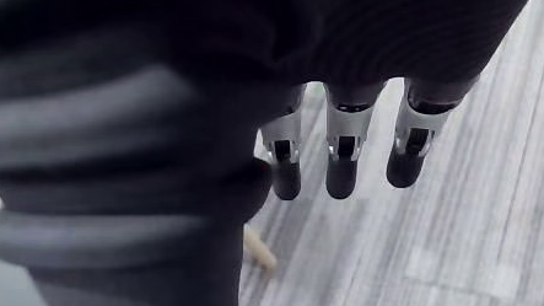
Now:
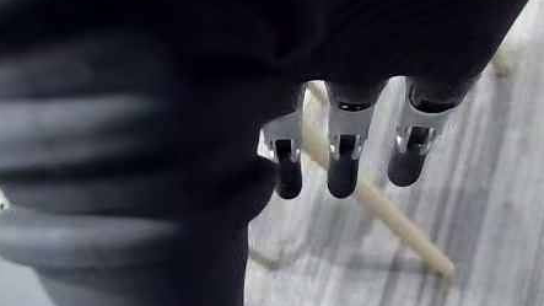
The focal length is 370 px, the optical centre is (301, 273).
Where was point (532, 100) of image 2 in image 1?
hidden
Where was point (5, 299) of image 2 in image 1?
out of view
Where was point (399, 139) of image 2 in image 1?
on the gripper
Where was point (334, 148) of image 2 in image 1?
on the gripper
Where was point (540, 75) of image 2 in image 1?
hidden
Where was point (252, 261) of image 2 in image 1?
hidden
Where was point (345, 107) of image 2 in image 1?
on the gripper
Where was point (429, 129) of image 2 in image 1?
on the gripper
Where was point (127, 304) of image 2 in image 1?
on the gripper
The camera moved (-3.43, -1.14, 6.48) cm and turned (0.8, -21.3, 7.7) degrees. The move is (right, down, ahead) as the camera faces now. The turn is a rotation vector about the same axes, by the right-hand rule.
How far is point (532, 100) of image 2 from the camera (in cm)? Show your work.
In image 1: hidden, so can't triangulate
Depth ≈ 53.5 cm
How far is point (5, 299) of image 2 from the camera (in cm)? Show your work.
In image 1: out of view, so can't triangulate
Depth ≈ 12.0 cm
